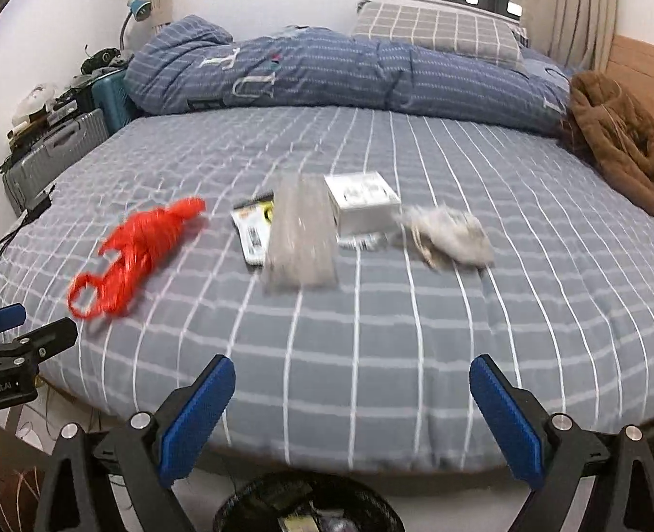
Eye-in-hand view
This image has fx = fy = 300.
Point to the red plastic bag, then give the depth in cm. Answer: (137, 253), 25.4 cm
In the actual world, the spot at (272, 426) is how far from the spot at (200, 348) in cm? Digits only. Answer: 8.4
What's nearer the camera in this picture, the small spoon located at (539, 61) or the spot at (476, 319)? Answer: No small spoon visible
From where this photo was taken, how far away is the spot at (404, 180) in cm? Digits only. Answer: 41.6
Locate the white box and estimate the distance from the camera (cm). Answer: (362, 201), 30.4 cm
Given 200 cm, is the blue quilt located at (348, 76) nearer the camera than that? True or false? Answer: True
